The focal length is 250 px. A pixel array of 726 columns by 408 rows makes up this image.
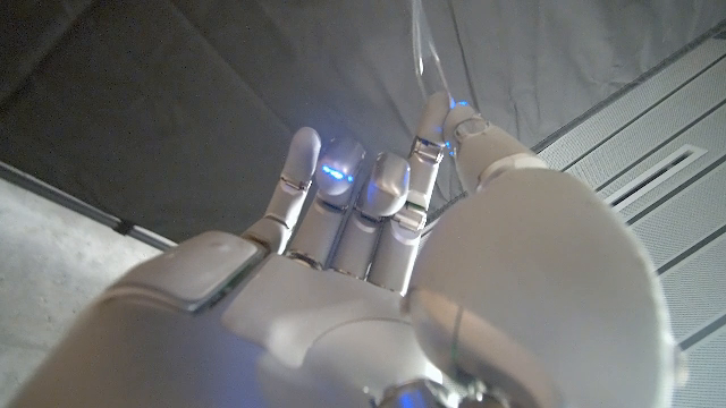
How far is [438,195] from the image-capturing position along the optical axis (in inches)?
30.28

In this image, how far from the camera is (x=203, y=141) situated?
0.48 meters

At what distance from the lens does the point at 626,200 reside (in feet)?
3.30

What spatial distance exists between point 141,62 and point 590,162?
3.971 ft

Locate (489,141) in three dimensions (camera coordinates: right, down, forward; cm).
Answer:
(4.6, -2.5, 9.5)

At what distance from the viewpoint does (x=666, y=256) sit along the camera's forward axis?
1078 millimetres

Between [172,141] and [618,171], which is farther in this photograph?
[618,171]

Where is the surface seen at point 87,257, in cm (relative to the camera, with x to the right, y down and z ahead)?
(-56.4, 8.4, 50.9)

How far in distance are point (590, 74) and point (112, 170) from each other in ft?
3.64

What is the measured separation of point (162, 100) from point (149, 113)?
0.111 feet

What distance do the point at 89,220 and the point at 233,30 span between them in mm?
453

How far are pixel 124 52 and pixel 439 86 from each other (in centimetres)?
55.3

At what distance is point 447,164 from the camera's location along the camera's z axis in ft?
2.33

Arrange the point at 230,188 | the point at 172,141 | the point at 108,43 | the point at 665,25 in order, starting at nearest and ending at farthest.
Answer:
the point at 108,43
the point at 172,141
the point at 230,188
the point at 665,25

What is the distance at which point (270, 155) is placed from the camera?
0.54 metres

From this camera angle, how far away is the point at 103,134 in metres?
0.42

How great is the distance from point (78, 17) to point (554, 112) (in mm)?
982

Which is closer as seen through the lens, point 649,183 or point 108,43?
point 108,43

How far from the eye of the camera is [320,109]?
0.51 m

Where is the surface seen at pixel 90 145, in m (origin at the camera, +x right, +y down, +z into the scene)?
(-0.470, -0.106, 0.427)

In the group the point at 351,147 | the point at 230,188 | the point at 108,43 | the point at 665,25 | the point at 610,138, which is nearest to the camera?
the point at 351,147

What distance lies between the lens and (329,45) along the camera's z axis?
0.45 meters
